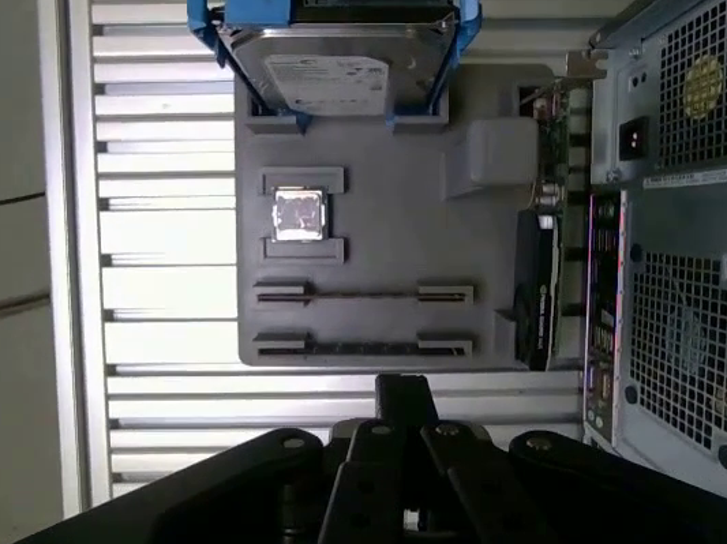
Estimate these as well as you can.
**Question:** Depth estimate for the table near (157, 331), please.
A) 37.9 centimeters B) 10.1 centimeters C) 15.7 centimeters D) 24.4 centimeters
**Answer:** A

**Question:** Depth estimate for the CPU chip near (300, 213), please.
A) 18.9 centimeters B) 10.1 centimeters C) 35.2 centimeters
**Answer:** C

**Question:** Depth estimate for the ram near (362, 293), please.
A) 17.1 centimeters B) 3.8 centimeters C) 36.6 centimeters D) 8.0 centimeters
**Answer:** C

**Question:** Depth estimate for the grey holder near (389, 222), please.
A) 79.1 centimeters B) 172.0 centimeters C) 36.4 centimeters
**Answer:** C

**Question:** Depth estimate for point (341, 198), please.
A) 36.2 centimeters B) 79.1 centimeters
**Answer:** A

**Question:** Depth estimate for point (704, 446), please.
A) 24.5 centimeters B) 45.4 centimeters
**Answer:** A

